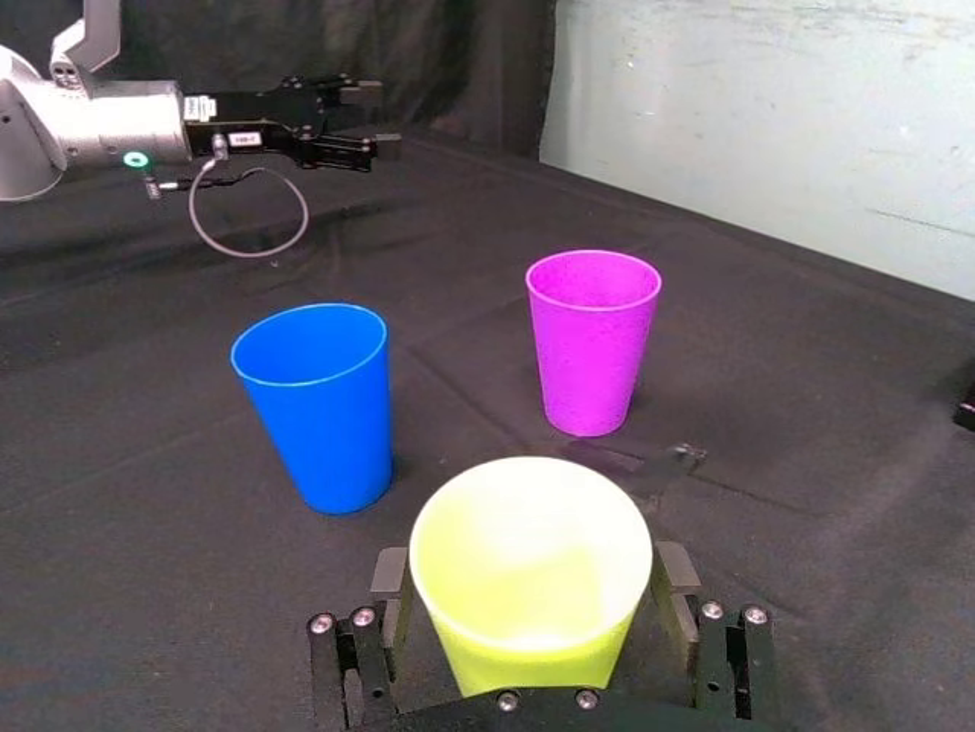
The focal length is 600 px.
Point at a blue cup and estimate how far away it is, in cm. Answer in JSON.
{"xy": [313, 365], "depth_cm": 28.4}
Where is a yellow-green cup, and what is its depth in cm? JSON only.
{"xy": [533, 549], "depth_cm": 19.2}
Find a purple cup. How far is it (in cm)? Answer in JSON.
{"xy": [611, 319], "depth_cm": 26.3}
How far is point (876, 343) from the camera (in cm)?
37.7
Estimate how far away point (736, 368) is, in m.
0.36
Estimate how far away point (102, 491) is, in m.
0.30
